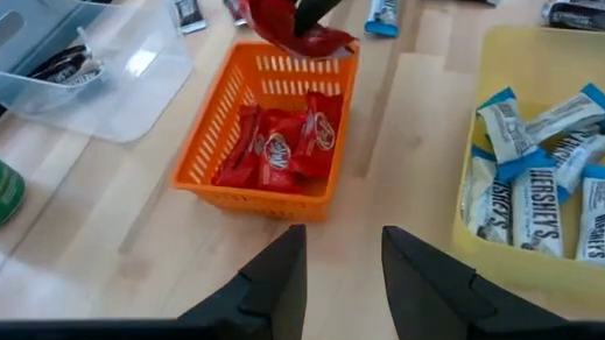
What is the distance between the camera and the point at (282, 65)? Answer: 33.9 centimeters
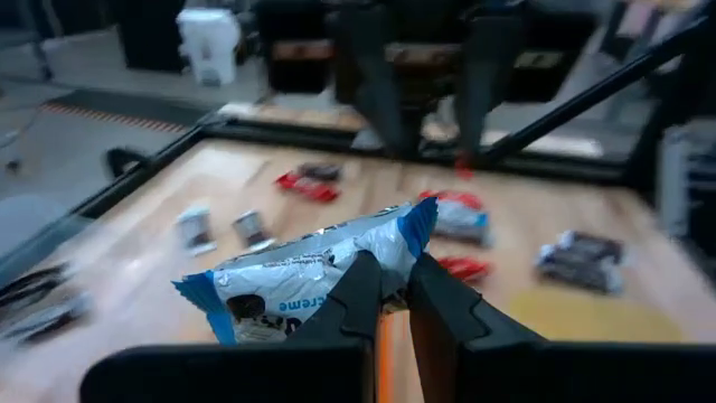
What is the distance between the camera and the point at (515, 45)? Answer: 18.8 centimeters
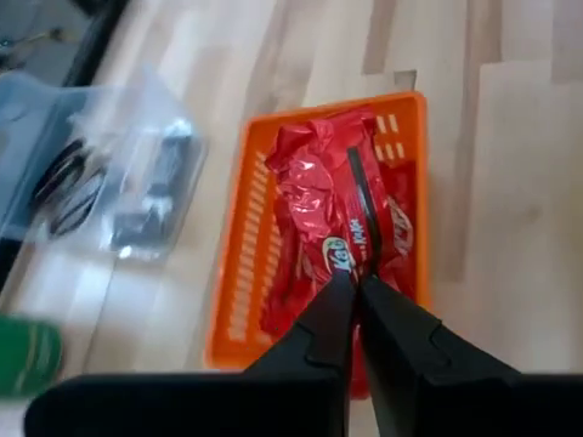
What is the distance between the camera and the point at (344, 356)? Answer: 6.2 centimeters
